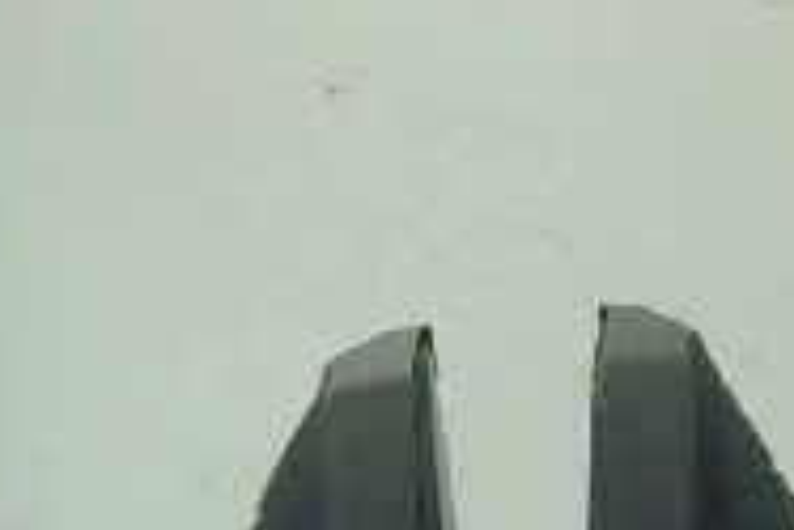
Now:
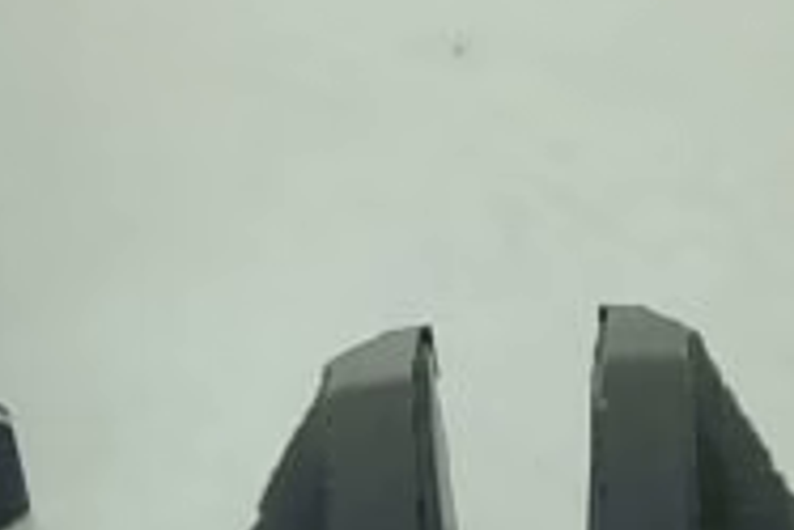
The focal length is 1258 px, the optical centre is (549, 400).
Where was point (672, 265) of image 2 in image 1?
[512, 305]
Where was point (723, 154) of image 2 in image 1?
[578, 204]
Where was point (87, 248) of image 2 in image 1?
out of view
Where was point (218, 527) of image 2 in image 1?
out of view
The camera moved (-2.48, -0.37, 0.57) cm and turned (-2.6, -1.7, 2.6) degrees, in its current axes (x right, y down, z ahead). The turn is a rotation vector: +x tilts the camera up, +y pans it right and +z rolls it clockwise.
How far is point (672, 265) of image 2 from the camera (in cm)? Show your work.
Same point in image 1: (512, 305)
Lens distortion: small
Corrected for the turn = (512, 305) rotated by (2.6, 1.7, -2.6) degrees = (544, 248)
Parallax in x = 544 - 672 = -128 px
Pixels from centre = 544 - 549 = -5 px
Depth = (focal length × move right - pixels from centre × move ahead) / parallax = (1258 × (-2.48) - (-5) × 0.57) / (-128) = (-3119.84 - (-2.85)) / (-128) = -3116.99 / (-128) = 24.4 cm
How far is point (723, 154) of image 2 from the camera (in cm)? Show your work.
Same point in image 1: (578, 204)
Lens distortion: small
Corrected for the turn = (578, 204) rotated by (2.6, 1.7, -2.6) degrees = (605, 143)
Parallax in x = 605 - 723 = -118 px
Pixels from centre = 605 - 549 = 56 px
Depth = (focal length × move right - pixels from centre × move ahead) / parallax = (1258 × (-2.48) - 56 × 0.57) / (-118) = (-3119.84 - 31.92) / (-118) = -3151.76 / (-118) = 26.7 cm
